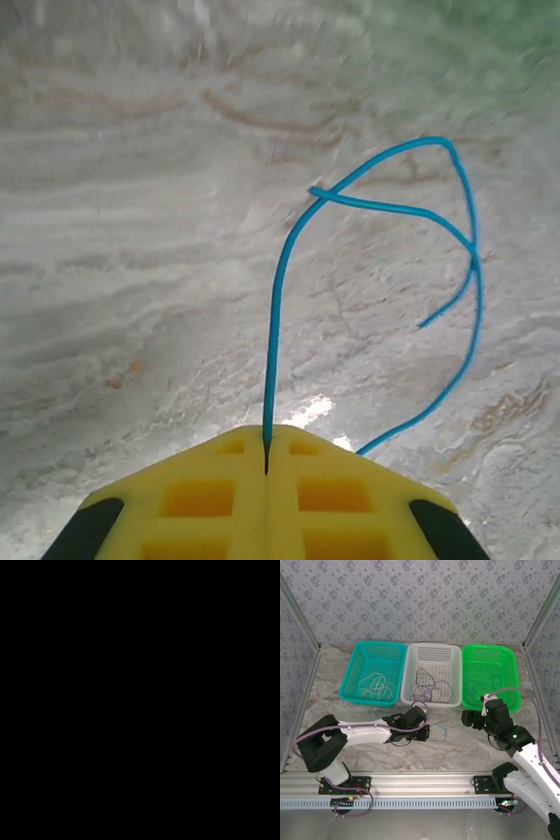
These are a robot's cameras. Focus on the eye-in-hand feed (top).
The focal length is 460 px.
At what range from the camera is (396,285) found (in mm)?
176

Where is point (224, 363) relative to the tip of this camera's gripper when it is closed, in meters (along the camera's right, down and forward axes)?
(-0.014, -0.009, 0.050)

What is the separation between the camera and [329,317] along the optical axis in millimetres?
161

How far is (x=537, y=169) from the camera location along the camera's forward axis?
218 millimetres

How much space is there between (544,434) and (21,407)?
0.696 ft

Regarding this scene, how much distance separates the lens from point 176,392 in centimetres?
13.5

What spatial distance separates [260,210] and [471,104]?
0.115m

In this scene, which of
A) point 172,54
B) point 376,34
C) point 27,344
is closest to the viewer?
point 27,344

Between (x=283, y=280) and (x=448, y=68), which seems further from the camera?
(x=448, y=68)

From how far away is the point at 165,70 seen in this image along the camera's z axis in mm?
139

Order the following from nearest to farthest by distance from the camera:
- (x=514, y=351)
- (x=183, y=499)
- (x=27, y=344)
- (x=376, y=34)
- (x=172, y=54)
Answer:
(x=183, y=499), (x=27, y=344), (x=172, y=54), (x=376, y=34), (x=514, y=351)

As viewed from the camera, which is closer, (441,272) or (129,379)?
(129,379)

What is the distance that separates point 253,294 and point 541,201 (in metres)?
0.154

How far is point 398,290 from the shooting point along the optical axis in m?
0.176

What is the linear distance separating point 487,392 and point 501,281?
4.8 centimetres

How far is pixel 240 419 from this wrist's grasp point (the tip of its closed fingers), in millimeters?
53

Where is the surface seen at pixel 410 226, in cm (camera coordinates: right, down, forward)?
(5.1, -2.1, 18.1)

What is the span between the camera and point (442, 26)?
195mm

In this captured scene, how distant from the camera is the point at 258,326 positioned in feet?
0.487

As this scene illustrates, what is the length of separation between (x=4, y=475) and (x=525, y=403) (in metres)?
0.202

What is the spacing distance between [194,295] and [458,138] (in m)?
0.133

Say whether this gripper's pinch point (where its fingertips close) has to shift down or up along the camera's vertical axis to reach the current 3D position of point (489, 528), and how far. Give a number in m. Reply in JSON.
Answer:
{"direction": "down", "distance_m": 0.067}

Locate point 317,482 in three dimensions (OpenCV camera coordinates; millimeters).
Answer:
(6, 32, 71)

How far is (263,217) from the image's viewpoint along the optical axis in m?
0.152

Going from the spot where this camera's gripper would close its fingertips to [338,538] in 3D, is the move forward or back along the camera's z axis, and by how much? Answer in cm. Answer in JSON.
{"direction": "back", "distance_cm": 3.4}

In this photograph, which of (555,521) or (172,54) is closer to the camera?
(172,54)

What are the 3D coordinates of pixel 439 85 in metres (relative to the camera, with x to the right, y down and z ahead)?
(0.066, -0.081, 0.192)
